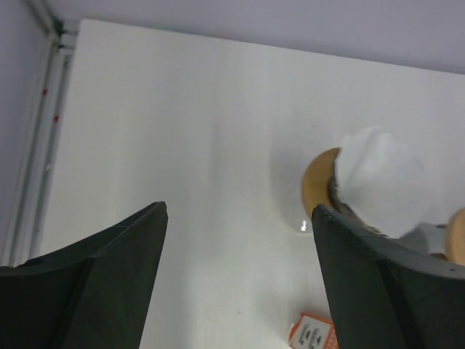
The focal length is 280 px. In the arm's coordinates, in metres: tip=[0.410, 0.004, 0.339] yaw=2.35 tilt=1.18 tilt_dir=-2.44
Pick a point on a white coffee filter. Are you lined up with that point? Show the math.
White coffee filter: pixel (381, 181)
Where the gripper would land, going straight down: (201, 245)
Error right in the picture ≈ 0.176 m
Error up in the picture ≈ 0.057 m
Picture right, in the arm's axes = (cos(yaw), sin(yaw)) = (cos(2.35), sin(2.35)) = (-0.703, 0.711)
Picture up, in the arm's axes = (-sin(yaw), cos(yaw)) = (-0.711, -0.703)
Move = error right * picture right + error up * picture up = 0.176 * (-0.703, 0.711) + 0.057 * (-0.711, -0.703) = (-0.164, 0.085) m
Target = tip + move = (0.410, 0.004) + (-0.164, 0.085) = (0.246, 0.089) m
Distance to move = sqrt((-0.164)^2 + 0.085^2) = 0.185 m
Lined up (within 0.02 m)? 0.185 >= 0.02, so no
